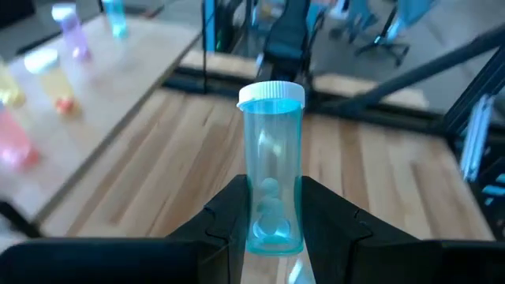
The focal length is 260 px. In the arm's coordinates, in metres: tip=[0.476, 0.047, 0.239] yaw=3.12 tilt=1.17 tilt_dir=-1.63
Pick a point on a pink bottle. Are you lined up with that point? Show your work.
Pink bottle: at (18, 152)
Going straight down, the gripper lands at: (277, 188)
Gap right in the image ≈ -0.209 m
Gap up in the image ≈ 0.088 m
Image right, in the arm's axes = (cos(yaw), sin(yaw)) = (cos(3.12), sin(3.12)) = (-1.000, 0.022)
Image up, in the arm's axes = (-sin(yaw), cos(yaw)) = (-0.022, -1.000)
Move = gap right * image right + gap up * image up = -0.209 * (-1.000, 0.022) + 0.088 * (-0.022, -1.000) = (0.207, -0.093) m
Target = tip + move = (0.476, 0.047) + (0.207, -0.093) = (0.683, -0.046) m
Length of the move = sqrt(0.207^2 + (-0.093)^2) = 0.227 m
Lined up (within 0.02 m)? 0.227 >= 0.02, so no
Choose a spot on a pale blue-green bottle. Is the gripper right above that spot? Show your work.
Pale blue-green bottle: at (271, 105)
Going straight down, the gripper lands at: (277, 188)
Gap right in the image ≈ -0.006 m
Gap up in the image ≈ 0.015 m
Image right, in the arm's axes = (cos(yaw), sin(yaw)) = (cos(3.12), sin(3.12)) = (-1.000, 0.022)
Image up, in the arm's axes = (-sin(yaw), cos(yaw)) = (-0.022, -1.000)
Move = gap right * image right + gap up * image up = -0.006 * (-1.000, 0.022) + 0.015 * (-0.022, -1.000) = (0.006, -0.015) m
Target = tip + move = (0.476, 0.047) + (0.006, -0.015) = (0.482, 0.032) m
Length of the move = sqrt(0.006^2 + (-0.015)^2) = 0.016 m
Lined up (within 0.02 m)? 0.016 < 0.02, so yes
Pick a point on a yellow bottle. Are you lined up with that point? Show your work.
Yellow bottle: at (13, 95)
Going straight down, the gripper lands at: (277, 188)
Gap right in the image ≈ -0.272 m
Gap up in the image ≈ 0.173 m
Image right, in the arm's axes = (cos(yaw), sin(yaw)) = (cos(3.12), sin(3.12)) = (-1.000, 0.022)
Image up, in the arm's axes = (-sin(yaw), cos(yaw)) = (-0.022, -1.000)
Move = gap right * image right + gap up * image up = -0.272 * (-1.000, 0.022) + 0.173 * (-0.022, -1.000) = (0.268, -0.179) m
Target = tip + move = (0.476, 0.047) + (0.268, -0.179) = (0.744, -0.132) m
Length of the move = sqrt(0.268^2 + (-0.179)^2) = 0.322 m
Lined up (within 0.02 m)? 0.322 >= 0.02, so no
